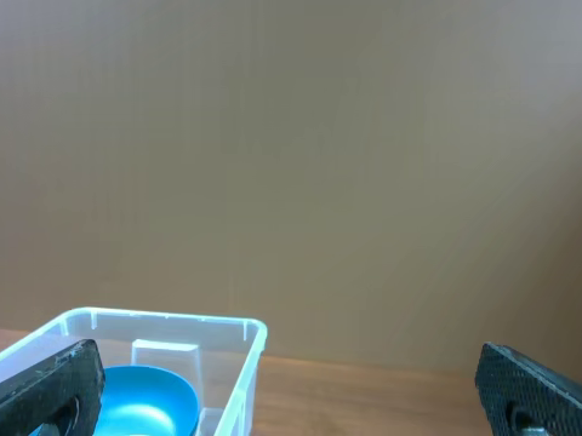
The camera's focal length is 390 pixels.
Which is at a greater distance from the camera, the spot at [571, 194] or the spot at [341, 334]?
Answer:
the spot at [341, 334]
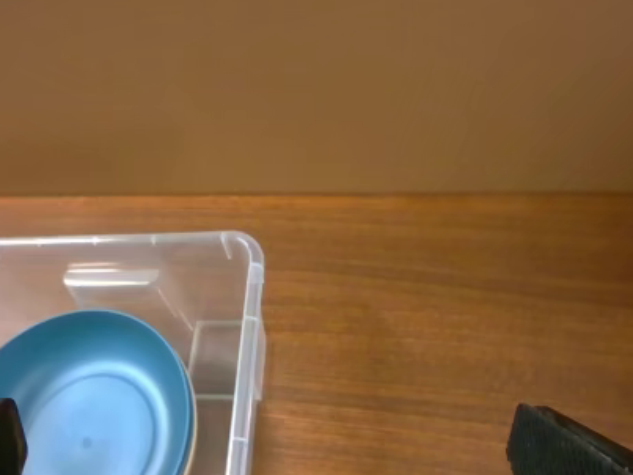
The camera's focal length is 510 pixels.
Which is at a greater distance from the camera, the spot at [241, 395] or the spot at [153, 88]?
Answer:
the spot at [153, 88]
